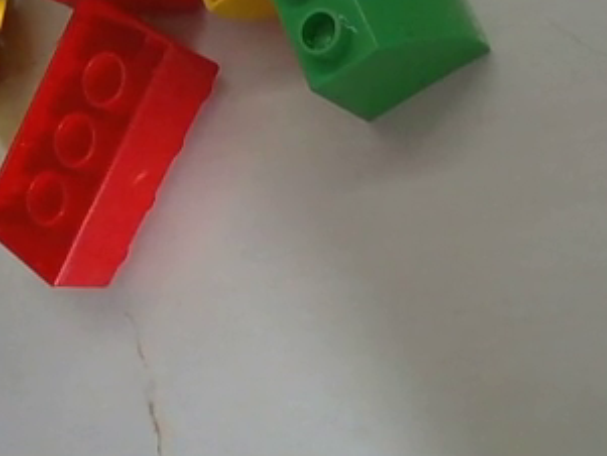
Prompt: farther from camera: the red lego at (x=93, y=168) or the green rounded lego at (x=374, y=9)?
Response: The red lego.

